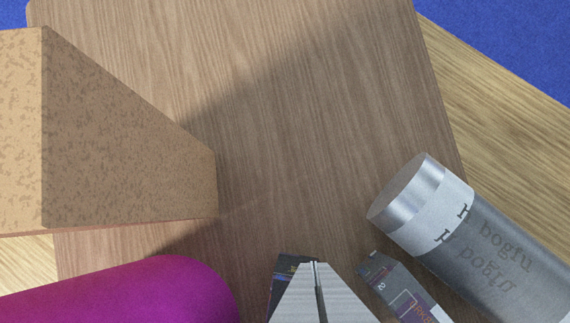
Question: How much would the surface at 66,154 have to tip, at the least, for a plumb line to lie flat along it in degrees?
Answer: approximately 0 degrees

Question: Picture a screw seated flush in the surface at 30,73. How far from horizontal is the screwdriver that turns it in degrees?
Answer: approximately 90 degrees

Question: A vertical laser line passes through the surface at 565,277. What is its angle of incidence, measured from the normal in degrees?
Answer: approximately 30 degrees

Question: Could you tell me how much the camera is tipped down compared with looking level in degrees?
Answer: approximately 82 degrees

